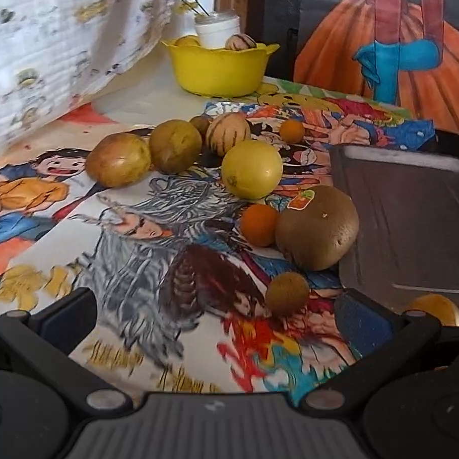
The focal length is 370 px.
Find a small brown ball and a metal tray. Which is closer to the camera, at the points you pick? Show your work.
Small brown ball: at (287, 292), depth ≈ 21.8 cm
Metal tray: at (435, 224), depth ≈ 32.4 cm
Compare the depths: 21.8 < 32.4
Answer: small brown ball
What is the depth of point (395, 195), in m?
0.373
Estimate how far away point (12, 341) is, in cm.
7.7
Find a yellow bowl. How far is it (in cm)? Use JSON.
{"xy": [219, 68], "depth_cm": 61.3}
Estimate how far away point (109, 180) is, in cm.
33.4
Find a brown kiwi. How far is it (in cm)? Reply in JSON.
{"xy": [316, 228], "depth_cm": 24.3}
